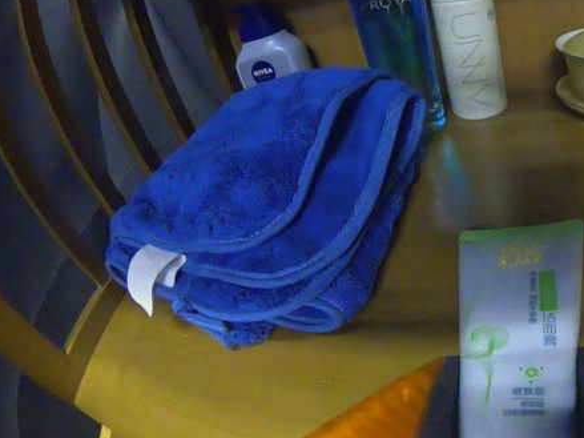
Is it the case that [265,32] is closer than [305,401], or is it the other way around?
[305,401]

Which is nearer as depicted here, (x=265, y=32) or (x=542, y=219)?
(x=542, y=219)

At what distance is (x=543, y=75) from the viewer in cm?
36.6

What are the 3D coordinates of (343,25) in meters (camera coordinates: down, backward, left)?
(-0.230, -0.426, -0.037)

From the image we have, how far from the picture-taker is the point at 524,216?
0.26 m

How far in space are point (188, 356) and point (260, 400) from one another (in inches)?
3.18

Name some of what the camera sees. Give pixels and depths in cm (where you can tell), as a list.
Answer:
- folded blue towel (274, 200)
- small white bottle (270, 52): 42.8 cm
- white-and-green tube (520, 346)
- white pump bottle (464, 20)
- tall blue bottle (391, 20)

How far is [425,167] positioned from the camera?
353mm

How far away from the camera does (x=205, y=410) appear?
0.837 feet

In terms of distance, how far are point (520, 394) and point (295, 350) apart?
17.0cm

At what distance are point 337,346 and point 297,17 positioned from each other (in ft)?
1.25

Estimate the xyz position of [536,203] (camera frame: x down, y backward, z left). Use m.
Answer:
(-0.012, -0.265, -0.167)

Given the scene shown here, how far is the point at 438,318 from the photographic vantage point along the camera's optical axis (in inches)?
9.22

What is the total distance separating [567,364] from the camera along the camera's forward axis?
0.10 metres

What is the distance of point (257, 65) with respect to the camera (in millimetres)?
443

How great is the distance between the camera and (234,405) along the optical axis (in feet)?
0.81

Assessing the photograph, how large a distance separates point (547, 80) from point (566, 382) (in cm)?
39.2
